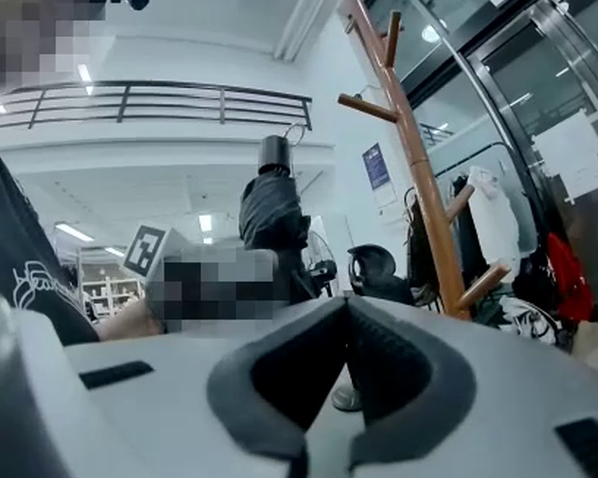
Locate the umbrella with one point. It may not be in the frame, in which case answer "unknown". (267, 213)
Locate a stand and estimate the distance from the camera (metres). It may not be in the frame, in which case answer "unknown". (414, 170), 0.27m
